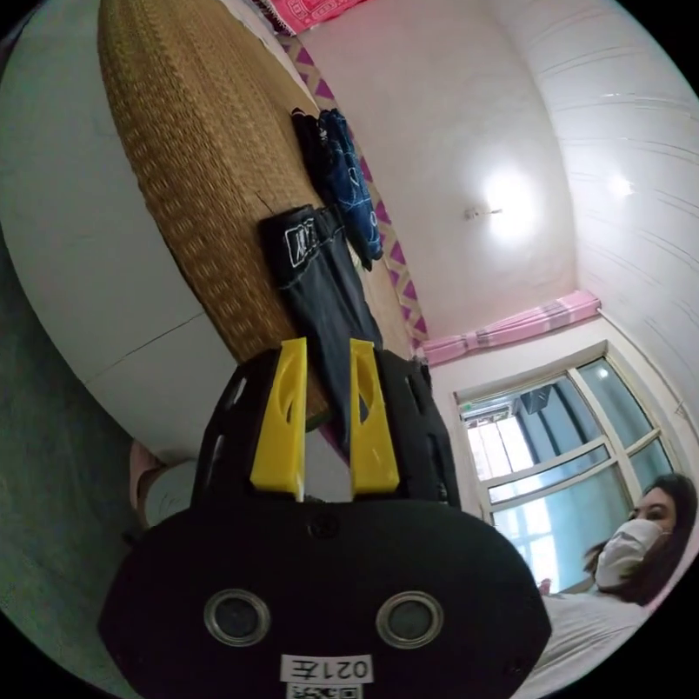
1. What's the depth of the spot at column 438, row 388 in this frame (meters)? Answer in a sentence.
The spot at column 438, row 388 has a depth from the camera of 2.47 m.
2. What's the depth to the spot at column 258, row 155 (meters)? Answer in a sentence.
The spot at column 258, row 155 lies at roughly 0.25 m from the camera.
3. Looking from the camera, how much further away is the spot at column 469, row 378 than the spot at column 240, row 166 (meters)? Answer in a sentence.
Along the optical axis, the spot at column 469, row 378 is offset behind the spot at column 240, row 166 by 2.20 m.
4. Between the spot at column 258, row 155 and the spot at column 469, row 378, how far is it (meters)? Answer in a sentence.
The 3D distance between the spot at column 469, row 378 and the spot at column 258, row 155 comes to 2.61 m.
